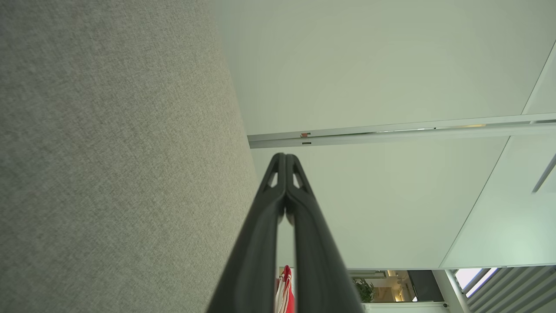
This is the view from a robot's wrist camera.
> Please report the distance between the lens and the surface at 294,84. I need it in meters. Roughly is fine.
Approximately 0.64 meters
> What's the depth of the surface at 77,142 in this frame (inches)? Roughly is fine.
Approximately 4 inches
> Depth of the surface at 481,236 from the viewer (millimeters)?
Approximately 1019 millimeters
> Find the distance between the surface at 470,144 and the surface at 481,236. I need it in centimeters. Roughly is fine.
Approximately 64 centimeters
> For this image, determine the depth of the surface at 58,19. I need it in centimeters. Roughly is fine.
Approximately 10 centimeters
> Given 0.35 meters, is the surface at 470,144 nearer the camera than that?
No
